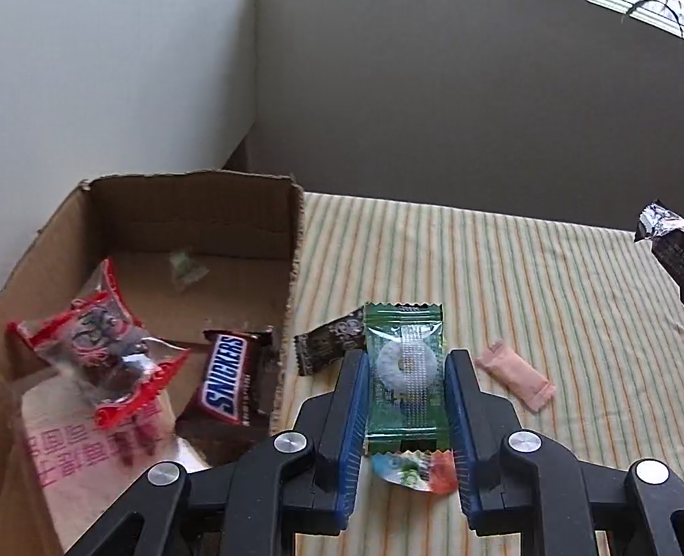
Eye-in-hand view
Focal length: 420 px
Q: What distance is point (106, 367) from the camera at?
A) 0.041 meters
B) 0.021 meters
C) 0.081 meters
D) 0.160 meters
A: D) 0.160 meters
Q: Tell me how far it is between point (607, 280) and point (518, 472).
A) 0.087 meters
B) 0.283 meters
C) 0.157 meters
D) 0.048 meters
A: B) 0.283 meters
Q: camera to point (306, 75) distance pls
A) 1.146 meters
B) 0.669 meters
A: B) 0.669 meters
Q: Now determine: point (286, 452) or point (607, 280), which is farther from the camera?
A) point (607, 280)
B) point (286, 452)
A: A) point (607, 280)
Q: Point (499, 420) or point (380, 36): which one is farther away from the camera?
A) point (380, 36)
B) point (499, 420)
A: A) point (380, 36)
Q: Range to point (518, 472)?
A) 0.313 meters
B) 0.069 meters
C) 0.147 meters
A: B) 0.069 meters
